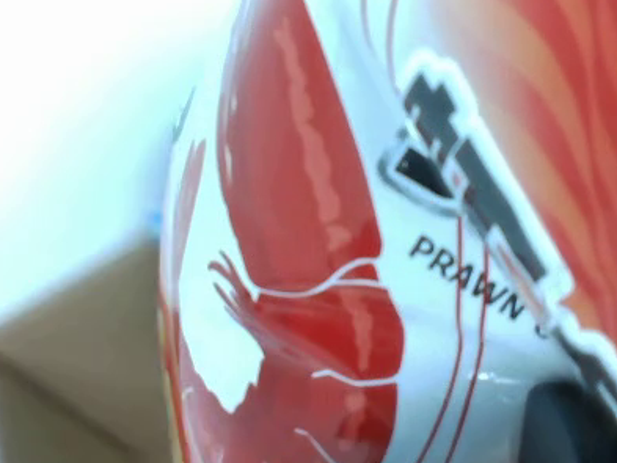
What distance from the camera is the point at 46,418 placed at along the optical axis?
0.456 m

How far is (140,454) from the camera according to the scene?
21.25 inches

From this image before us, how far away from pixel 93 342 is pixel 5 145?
12.8 centimetres

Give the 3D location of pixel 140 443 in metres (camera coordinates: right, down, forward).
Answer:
(-0.096, 0.122, 0.541)

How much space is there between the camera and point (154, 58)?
0.384 metres

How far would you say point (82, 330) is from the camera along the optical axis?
0.466 metres

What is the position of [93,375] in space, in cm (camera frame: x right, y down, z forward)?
(-11.2, 7.6, 49.2)

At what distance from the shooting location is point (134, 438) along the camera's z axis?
1.762 ft

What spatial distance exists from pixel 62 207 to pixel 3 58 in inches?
3.32

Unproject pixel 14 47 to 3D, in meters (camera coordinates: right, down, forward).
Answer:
(-0.112, -0.071, 0.357)

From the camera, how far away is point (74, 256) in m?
0.447

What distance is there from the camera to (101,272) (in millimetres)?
446

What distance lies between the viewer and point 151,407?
1.723 feet

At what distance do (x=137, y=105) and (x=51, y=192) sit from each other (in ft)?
0.187

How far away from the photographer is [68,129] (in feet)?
1.288
